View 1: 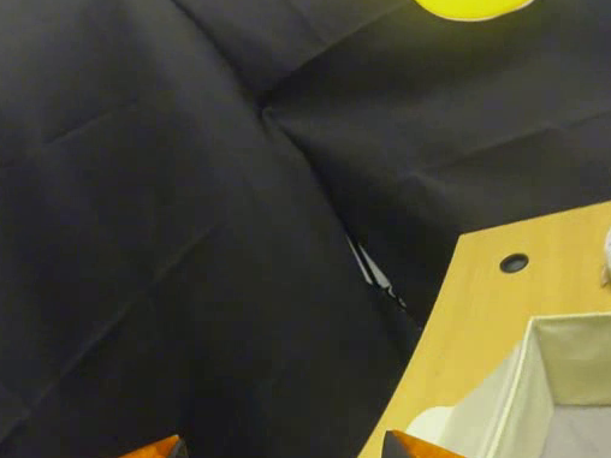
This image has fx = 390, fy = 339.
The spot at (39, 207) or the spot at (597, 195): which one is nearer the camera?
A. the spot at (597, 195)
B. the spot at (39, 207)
B.
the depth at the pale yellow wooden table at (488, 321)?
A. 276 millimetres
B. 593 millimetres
B.
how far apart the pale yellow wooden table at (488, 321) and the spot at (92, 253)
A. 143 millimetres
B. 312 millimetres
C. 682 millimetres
C.
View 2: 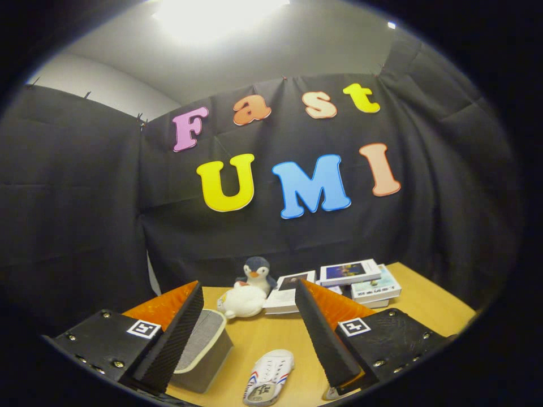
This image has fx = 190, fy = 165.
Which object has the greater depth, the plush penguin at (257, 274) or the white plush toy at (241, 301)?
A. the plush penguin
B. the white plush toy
A.
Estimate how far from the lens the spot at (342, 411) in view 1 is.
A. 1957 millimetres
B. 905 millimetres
B.
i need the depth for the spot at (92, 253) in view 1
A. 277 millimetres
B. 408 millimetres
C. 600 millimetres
C.
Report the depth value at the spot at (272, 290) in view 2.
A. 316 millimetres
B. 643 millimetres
B.
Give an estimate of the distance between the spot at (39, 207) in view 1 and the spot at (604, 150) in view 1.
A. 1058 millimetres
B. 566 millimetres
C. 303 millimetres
A.
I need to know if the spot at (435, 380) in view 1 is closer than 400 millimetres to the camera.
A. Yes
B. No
B.
